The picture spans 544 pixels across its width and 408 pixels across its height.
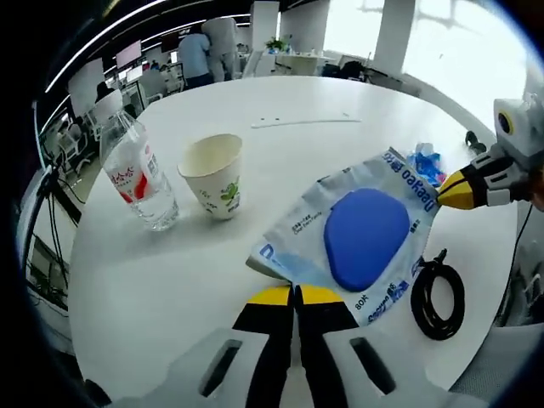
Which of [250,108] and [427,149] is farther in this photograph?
[250,108]

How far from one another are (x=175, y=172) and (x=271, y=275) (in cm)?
25.4

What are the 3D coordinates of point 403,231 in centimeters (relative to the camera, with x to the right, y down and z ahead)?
(11.5, 2.2, 15.5)

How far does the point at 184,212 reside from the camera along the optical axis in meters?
0.213

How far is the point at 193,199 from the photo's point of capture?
22.6cm

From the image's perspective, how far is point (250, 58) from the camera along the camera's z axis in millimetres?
1172

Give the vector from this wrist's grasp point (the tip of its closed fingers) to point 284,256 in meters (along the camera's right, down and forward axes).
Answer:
(-0.001, -0.017, 0.003)

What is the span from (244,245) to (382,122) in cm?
50.6

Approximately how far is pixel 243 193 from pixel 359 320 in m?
0.202

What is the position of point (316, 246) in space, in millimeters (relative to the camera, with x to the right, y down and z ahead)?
(21, 29, 137)

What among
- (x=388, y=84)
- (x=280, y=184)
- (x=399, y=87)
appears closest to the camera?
(x=280, y=184)

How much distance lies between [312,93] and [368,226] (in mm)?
587

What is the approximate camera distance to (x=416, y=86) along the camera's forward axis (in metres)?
1.517

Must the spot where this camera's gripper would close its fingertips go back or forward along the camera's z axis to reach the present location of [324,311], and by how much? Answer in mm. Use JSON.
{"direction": "back", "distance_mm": 48}

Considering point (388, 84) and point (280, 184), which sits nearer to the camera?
point (280, 184)

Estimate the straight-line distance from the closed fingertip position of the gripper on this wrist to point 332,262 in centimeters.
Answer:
3.8

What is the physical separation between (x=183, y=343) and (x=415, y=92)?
2793 millimetres

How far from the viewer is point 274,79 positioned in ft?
2.208

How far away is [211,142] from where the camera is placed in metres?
0.182

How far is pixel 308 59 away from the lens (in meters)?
2.464

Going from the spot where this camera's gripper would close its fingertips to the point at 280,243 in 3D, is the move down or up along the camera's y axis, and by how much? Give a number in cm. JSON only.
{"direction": "up", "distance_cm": 2.6}

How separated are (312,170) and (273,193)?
77 millimetres

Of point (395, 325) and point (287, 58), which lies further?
point (287, 58)

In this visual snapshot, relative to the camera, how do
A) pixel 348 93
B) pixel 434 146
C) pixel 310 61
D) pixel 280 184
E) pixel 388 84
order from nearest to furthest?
1. pixel 280 184
2. pixel 434 146
3. pixel 348 93
4. pixel 388 84
5. pixel 310 61

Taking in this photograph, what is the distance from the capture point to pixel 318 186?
15.6 centimetres

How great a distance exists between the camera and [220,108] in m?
0.431

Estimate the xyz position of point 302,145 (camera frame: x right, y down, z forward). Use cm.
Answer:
(2.3, -11.6, 31.4)
